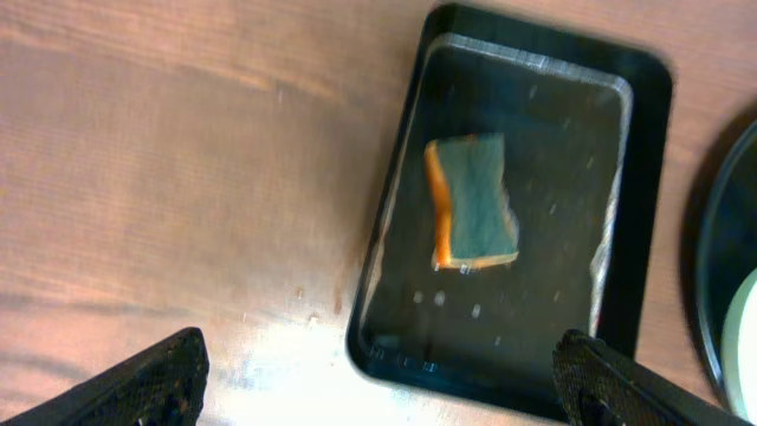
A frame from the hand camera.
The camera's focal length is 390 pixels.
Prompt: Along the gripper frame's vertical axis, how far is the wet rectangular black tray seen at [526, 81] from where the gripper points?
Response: Up: 3.2 cm

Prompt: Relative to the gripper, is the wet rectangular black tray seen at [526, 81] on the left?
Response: No

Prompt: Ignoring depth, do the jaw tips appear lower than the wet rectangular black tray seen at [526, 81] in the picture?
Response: Yes

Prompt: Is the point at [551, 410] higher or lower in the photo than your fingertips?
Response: Lower

